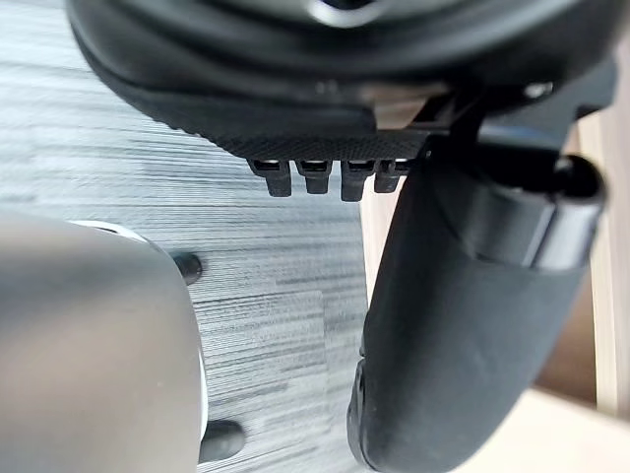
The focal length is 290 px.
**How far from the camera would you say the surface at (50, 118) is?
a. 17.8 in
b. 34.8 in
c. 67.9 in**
a

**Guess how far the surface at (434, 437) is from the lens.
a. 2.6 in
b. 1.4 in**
a

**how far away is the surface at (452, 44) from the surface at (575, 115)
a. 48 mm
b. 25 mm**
b

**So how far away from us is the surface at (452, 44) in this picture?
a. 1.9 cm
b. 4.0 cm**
b

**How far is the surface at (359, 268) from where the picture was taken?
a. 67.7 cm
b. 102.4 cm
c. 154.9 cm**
a

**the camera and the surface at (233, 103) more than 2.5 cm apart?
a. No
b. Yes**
b

